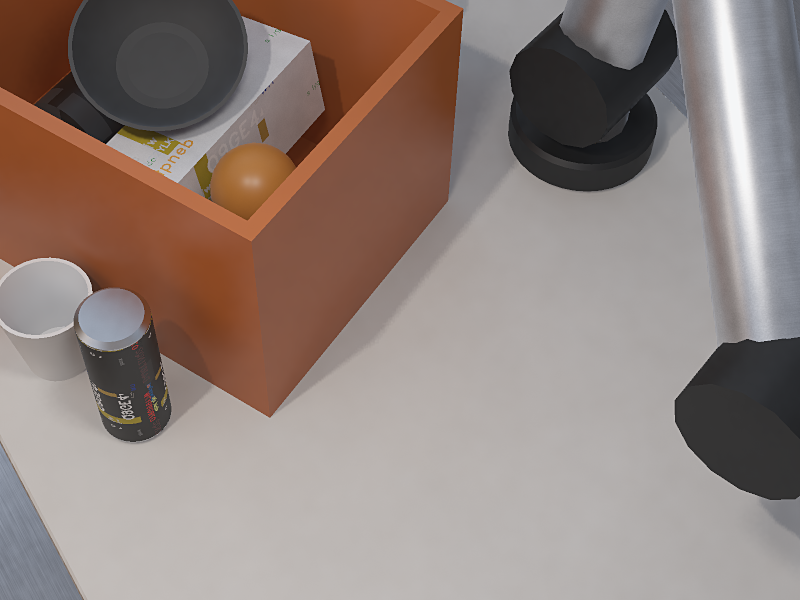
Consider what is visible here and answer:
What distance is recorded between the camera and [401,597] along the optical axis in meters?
0.975

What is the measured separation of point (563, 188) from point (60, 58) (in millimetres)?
466

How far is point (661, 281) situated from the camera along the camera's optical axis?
1142mm

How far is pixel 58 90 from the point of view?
3.768 ft

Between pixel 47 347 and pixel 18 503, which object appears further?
pixel 18 503

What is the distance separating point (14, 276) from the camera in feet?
3.417

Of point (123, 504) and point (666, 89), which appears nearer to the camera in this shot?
point (123, 504)

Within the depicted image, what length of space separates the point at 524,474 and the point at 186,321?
0.277 metres

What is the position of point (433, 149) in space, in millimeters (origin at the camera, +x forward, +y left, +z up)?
(1094, -27, 119)

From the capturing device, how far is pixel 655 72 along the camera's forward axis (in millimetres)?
1143

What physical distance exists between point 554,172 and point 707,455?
14.21 inches

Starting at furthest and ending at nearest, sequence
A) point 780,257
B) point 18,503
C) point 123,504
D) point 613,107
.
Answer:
point 18,503 → point 613,107 → point 123,504 → point 780,257

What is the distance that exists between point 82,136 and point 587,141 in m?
0.427

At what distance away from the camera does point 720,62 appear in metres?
0.866

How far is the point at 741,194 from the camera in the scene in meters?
0.861

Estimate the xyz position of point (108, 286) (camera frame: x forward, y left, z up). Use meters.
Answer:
(1.055, 0.223, 0.010)

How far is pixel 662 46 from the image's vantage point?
1136mm

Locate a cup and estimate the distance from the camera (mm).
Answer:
(45, 310), 1081 mm

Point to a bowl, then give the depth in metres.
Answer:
[157, 59], 1.041 metres
